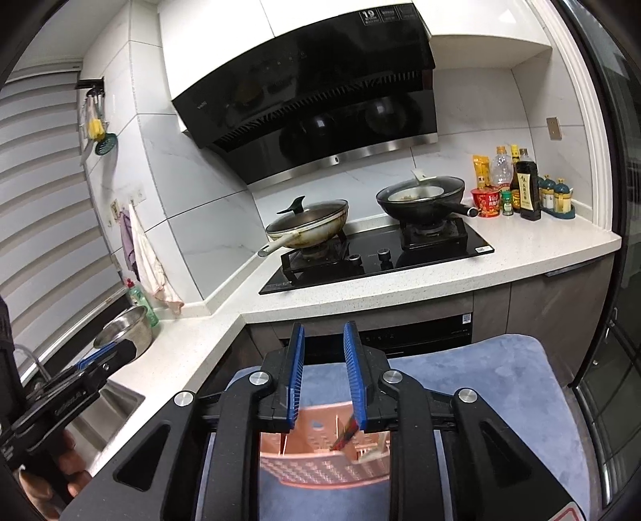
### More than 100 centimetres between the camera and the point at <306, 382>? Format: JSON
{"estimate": false}

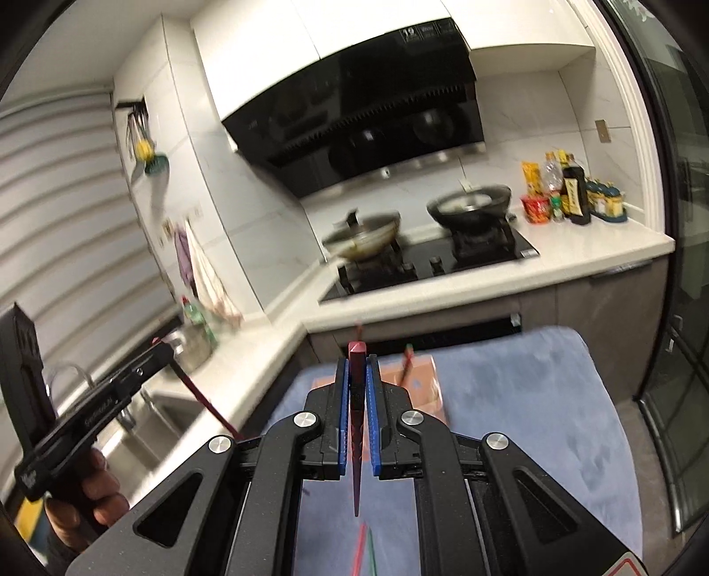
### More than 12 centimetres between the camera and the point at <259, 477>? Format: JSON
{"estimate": false}

